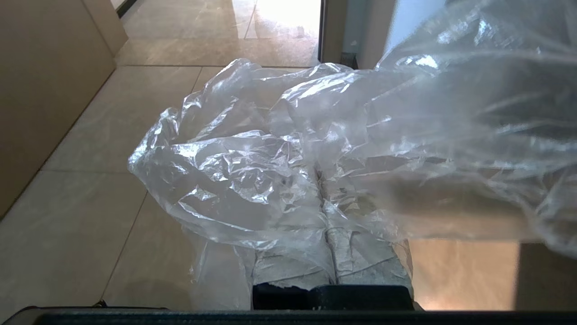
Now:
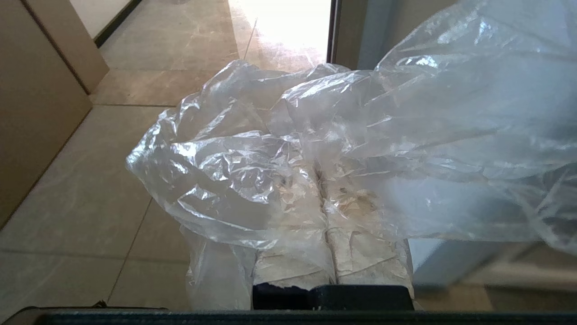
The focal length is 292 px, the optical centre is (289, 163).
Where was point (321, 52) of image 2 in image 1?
[316, 23]
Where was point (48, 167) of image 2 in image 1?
[83, 112]
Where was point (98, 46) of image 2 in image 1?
[119, 17]
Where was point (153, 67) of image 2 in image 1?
[167, 36]
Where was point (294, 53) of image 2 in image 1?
[292, 24]
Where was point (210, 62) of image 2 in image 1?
[217, 32]
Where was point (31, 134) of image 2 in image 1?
[70, 81]
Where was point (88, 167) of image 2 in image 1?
[117, 112]
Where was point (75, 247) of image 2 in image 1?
[112, 167]
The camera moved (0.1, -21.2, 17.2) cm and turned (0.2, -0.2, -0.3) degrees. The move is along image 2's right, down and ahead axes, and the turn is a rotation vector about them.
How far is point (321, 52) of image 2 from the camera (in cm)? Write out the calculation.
In image 1: (316, 23)
Lens distortion: small
With the camera's turn undone = (316, 23) rotated by (-0.2, 0.2, 0.3) degrees = (318, 24)
Disparity in y = 24 - 52 = -28 px
Pixels from centre = 24 - 163 = -139 px
Depth = (focal length * move down - pixels from centre * move ahead) / disparity = (292 * (-21.2) - (-139) * 17.2) / (-28) = (-6190.4 - (-2390.8)) / (-28) = -3799.6 / (-28) = 135.7 cm
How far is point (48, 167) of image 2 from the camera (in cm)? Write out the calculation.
In image 1: (83, 112)
Lens distortion: small
With the camera's turn undone = (83, 112) rotated by (-0.2, 0.2, 0.3) degrees = (85, 112)
Disparity in y = 112 - 167 = -55 px
Pixels from centre = 112 - 163 = -51 px
Depth = (focal length * move down - pixels from centre * move ahead) / disparity = (292 * (-21.2) - (-51) * 17.2) / (-55) = (-6190.4 - (-877.2)) / (-55) = -5313.2 / (-55) = 96.6 cm
